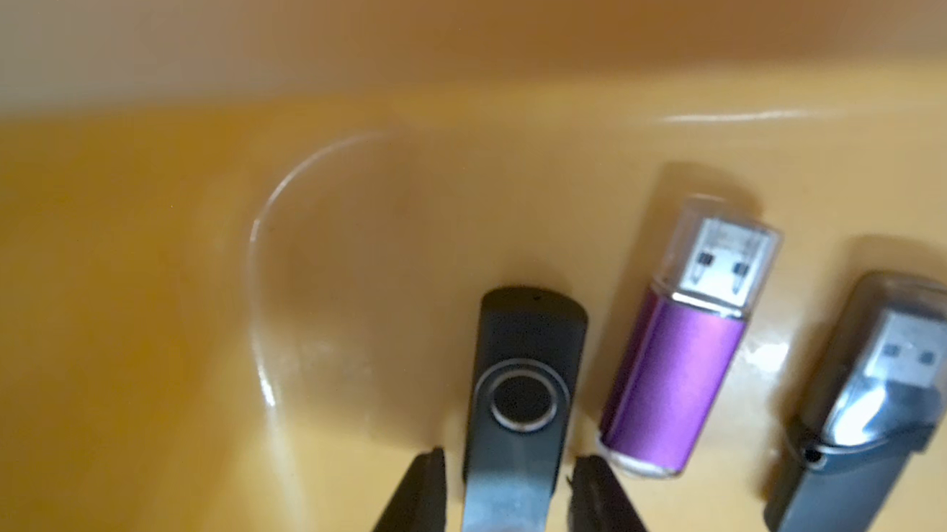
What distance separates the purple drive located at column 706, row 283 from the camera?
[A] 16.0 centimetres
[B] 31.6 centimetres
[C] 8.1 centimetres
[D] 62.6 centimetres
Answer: [C]
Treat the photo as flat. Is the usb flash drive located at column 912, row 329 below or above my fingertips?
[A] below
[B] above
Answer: [B]
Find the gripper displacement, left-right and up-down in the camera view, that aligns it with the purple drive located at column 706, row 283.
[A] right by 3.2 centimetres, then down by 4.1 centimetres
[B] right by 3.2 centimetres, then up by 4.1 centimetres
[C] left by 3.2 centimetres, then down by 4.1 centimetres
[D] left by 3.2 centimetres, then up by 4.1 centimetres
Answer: [B]
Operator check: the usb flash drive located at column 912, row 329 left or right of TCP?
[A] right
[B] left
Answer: [A]
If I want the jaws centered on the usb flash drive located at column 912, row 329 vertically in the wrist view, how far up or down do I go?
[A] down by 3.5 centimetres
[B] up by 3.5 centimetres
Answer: [B]
